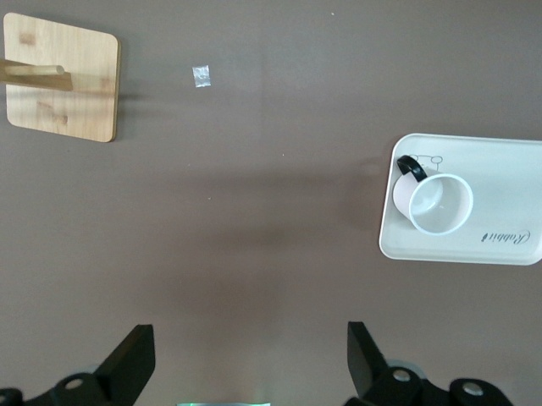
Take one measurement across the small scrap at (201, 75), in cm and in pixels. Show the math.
True size ~ 3.1 cm
Opposite edges: (200, 66), (203, 87)
Size in the image = sqrt((203 - 200)**2 + (87 - 66)**2) = 21 px
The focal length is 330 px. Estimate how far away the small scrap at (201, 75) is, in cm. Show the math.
Distance = focal length * true size / size in the image = 330 * 3.1 / 21 = 48.7 cm
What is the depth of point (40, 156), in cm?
53.1
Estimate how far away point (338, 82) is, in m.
0.51
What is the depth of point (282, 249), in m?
0.58
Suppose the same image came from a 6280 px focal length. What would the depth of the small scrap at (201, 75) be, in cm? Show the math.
Distance = focal length * true size / size in the image = 6280 * 3.1 / 21 = 927.0 cm
